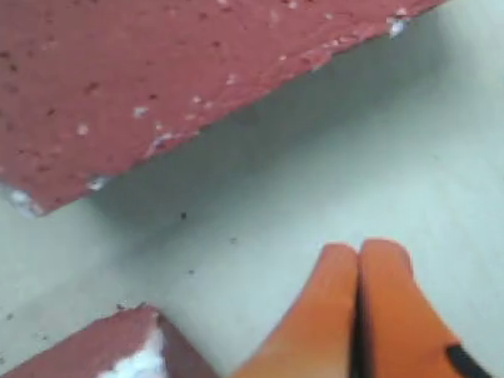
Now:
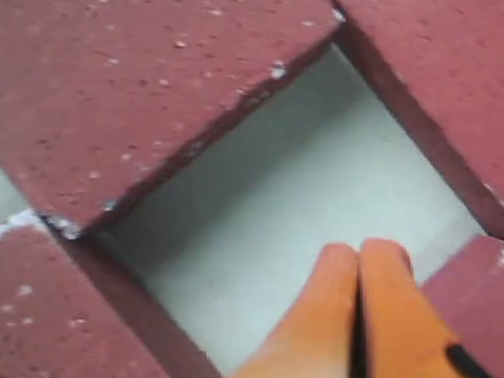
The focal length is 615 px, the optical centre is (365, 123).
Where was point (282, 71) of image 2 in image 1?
moved
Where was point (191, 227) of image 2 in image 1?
hidden
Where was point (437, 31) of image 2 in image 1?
out of view
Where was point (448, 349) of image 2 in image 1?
on the gripper
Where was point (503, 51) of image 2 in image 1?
out of view
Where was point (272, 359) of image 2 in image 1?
on the gripper
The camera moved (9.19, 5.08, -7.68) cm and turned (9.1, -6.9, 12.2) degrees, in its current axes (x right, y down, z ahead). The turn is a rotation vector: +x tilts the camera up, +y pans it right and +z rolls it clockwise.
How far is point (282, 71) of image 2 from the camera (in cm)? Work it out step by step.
In image 1: it moved, so can't triangulate
Estimated depth ≈ 21.9 cm
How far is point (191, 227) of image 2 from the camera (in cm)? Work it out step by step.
In image 1: hidden, so can't triangulate
Estimated depth ≈ 25.6 cm
